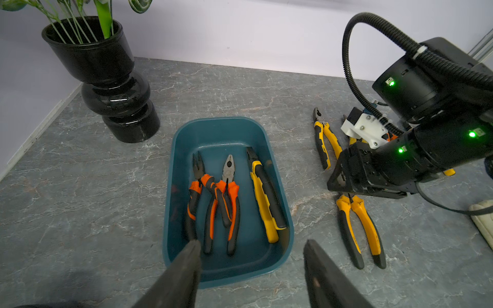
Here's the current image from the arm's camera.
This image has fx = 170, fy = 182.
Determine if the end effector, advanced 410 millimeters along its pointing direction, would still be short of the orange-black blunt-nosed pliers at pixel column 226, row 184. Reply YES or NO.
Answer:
NO
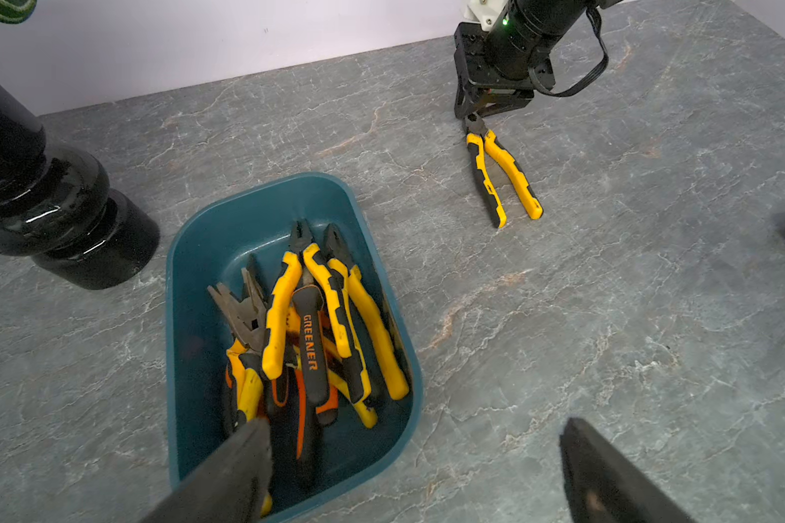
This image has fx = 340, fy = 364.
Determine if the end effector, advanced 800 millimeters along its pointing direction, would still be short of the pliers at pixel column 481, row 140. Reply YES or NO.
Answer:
NO
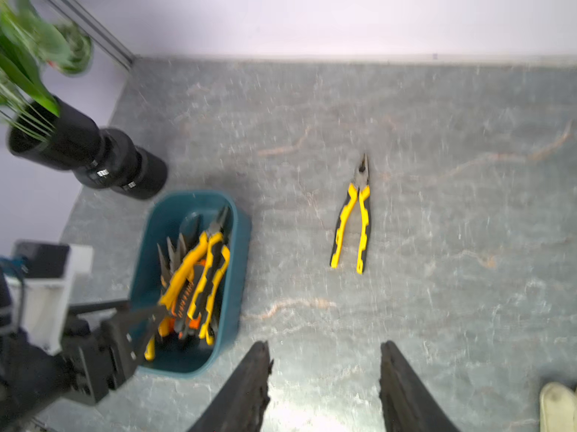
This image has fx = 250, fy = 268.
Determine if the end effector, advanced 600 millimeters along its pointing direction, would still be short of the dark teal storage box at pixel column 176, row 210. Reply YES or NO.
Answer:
NO
